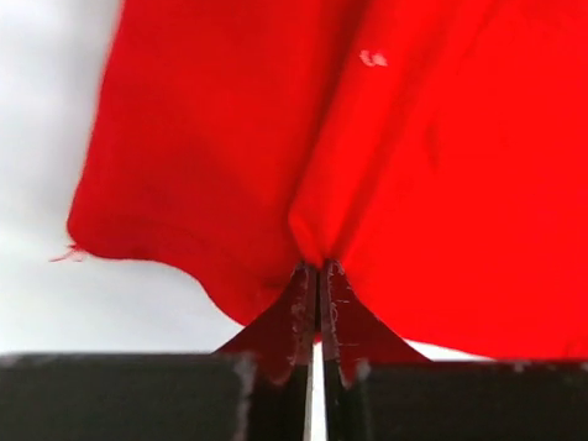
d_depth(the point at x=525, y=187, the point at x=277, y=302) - 3 centimeters
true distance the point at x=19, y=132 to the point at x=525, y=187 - 15 centimeters
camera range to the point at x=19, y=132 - 15 centimeters
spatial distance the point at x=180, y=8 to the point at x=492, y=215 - 11 centimeters
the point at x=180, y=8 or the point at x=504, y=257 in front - the point at x=180, y=8
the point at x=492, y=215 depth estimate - 15 centimeters
